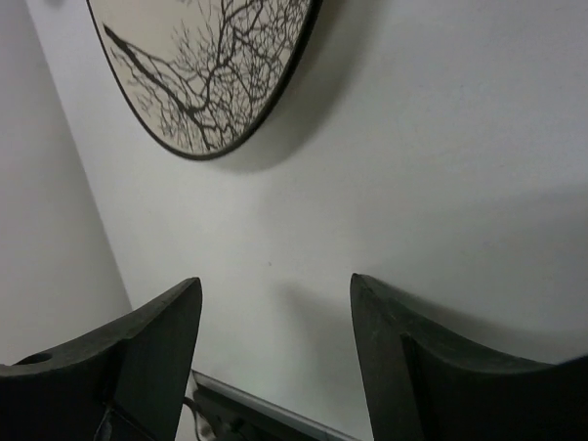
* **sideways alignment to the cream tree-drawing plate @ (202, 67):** left: 3.4 cm
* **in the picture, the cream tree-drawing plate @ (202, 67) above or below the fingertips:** above
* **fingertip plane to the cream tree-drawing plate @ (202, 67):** 8.8 cm
